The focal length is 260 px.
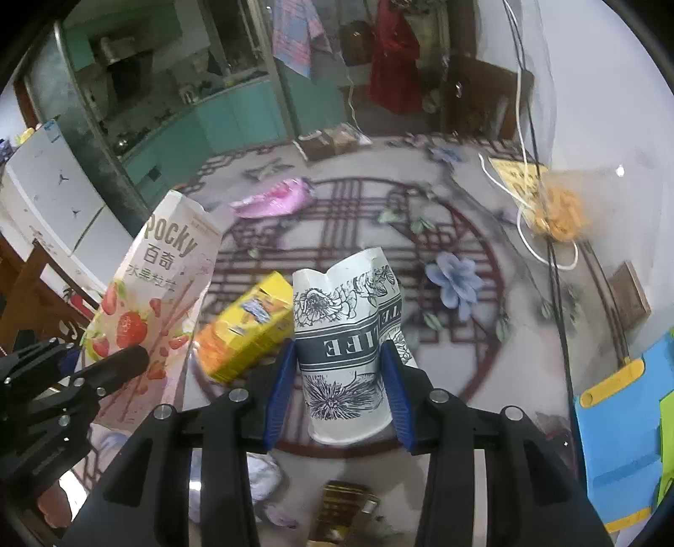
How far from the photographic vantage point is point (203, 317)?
319mm

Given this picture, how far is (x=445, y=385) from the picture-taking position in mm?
226

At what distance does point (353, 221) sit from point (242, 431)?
345 millimetres

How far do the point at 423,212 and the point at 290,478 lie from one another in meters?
0.38

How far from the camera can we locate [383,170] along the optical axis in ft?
1.48

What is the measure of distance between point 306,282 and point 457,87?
98.2 cm

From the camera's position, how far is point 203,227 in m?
0.15

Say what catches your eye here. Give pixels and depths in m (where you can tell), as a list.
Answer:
- teal kitchen counter (189,134): 1.997 m
- yellow carton (248,328): 0.256 m
- white cable (522,236)
- dented paper cup (345,336): 0.106 m

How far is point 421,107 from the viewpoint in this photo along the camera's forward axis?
83.2cm

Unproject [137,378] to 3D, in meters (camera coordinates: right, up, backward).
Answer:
(-0.124, -0.059, -0.117)

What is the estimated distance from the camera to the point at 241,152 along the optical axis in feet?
2.04

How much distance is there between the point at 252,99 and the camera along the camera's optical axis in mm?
1944

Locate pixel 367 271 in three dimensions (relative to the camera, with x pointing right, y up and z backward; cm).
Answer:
(1.3, 0.5, -11.2)

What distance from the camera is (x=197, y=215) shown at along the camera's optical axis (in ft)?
0.48

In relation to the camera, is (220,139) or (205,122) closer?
(205,122)

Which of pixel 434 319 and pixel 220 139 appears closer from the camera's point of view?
pixel 434 319

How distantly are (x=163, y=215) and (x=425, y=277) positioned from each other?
0.28 m

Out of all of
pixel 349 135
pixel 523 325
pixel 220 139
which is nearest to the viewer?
pixel 523 325
